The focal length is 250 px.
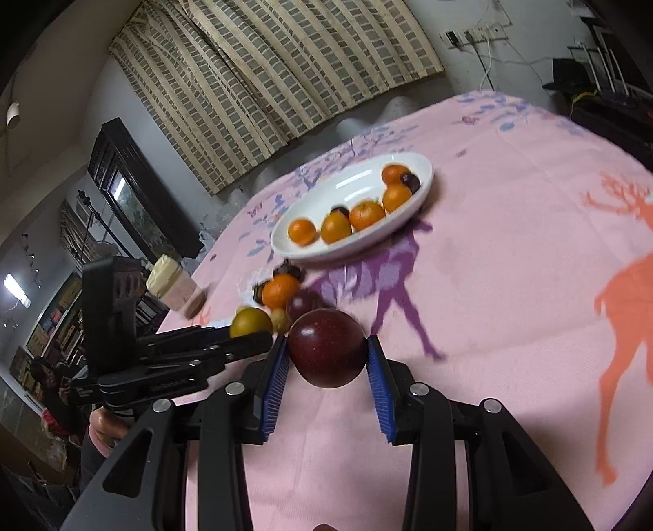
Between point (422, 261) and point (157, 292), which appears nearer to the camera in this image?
point (422, 261)

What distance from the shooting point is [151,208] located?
1.36m

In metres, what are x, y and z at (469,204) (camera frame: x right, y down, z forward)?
(0.152, -0.079, 0.231)

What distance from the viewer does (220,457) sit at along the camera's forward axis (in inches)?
1.78

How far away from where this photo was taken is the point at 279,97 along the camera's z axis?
857 mm

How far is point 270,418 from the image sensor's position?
0.236ft

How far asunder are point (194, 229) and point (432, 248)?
1838 mm

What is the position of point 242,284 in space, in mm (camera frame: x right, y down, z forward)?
(-145, 10, 410)

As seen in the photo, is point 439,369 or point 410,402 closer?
point 410,402

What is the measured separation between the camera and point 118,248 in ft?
5.61

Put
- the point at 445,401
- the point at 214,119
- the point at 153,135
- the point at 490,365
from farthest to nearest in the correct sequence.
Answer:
1. the point at 153,135
2. the point at 214,119
3. the point at 490,365
4. the point at 445,401

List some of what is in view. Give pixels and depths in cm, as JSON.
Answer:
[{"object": "jar", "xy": [174, 286], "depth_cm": 40.7}]

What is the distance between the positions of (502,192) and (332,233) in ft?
0.66

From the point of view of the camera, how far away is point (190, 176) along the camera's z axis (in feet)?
4.54

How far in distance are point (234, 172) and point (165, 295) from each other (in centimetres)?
105.1

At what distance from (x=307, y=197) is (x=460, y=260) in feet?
1.05

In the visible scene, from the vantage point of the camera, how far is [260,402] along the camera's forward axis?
71 millimetres

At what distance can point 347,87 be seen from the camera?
2.756 ft
